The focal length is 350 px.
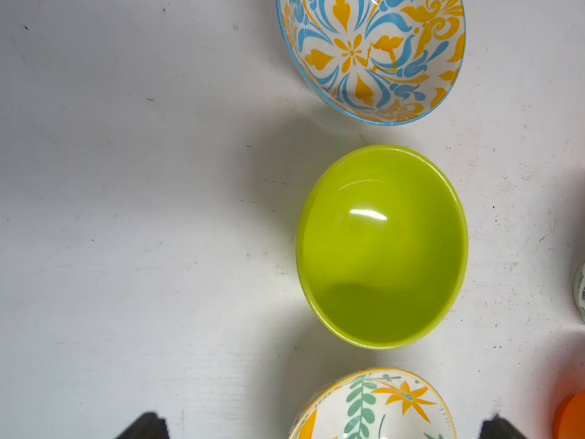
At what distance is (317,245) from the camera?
0.231m

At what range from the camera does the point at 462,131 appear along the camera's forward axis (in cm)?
27.8

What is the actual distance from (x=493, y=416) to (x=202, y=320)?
25.6 cm

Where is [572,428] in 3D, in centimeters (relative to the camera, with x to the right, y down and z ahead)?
(23.8, 16.6, 26.5)

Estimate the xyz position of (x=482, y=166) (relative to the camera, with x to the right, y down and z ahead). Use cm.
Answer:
(16.1, -4.2, 28.1)

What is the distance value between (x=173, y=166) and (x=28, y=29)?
3.99 inches

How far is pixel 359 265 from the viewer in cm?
24.4

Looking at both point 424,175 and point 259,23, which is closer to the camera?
point 424,175

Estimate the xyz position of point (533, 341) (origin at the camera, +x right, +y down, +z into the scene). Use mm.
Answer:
(218, 103, 289)

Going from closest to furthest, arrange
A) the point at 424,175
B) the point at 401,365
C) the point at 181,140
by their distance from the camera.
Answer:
the point at 424,175
the point at 181,140
the point at 401,365

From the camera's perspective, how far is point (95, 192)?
0.221 metres

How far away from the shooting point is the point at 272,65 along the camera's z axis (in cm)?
24.6

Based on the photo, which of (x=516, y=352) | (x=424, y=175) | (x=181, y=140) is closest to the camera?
(x=424, y=175)

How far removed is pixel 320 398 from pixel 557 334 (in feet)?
0.830

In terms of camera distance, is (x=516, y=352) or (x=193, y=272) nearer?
(x=193, y=272)

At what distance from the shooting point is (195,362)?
23.0cm

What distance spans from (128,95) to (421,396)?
0.836 ft

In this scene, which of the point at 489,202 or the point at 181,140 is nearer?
the point at 181,140

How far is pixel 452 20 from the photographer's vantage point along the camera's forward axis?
0.728 feet

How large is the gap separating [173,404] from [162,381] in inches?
0.61

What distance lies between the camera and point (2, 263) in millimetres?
211

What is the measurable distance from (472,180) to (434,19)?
4.71 inches

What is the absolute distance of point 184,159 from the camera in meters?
0.232
